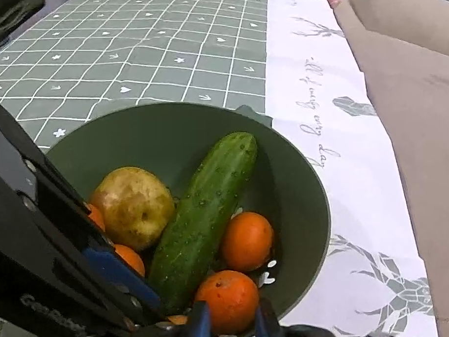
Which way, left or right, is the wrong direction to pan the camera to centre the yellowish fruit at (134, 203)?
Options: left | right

right

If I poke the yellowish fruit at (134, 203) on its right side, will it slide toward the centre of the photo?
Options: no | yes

no

